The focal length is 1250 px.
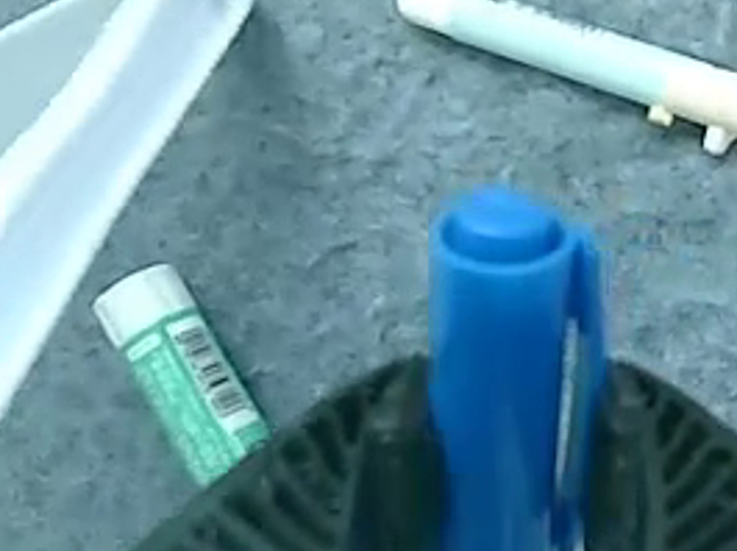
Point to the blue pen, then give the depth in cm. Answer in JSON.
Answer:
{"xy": [499, 354], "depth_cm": 11.3}

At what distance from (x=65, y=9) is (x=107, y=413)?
9.6 centimetres

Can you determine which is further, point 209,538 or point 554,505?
point 554,505

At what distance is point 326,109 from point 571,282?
18.0 cm

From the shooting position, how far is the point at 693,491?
0.350 ft

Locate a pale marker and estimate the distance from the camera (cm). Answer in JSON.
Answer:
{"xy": [718, 101], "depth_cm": 24.1}

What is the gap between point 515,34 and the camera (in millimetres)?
260

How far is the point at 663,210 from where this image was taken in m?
0.257

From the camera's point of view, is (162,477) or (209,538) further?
(162,477)

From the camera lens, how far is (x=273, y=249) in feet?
0.970

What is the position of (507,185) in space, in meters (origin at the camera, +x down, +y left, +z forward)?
(-0.020, -0.030, 0.272)

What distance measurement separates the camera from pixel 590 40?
252 millimetres

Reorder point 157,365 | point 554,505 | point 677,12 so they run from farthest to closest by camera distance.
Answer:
point 157,365 > point 677,12 > point 554,505

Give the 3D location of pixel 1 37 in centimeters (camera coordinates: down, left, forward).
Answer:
(-5.9, 8.9, 32.3)

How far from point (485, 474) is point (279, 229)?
18.1 centimetres

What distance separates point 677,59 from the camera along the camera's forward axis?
0.807 feet

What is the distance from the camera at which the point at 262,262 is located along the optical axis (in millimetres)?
297

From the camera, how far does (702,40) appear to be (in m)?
0.251
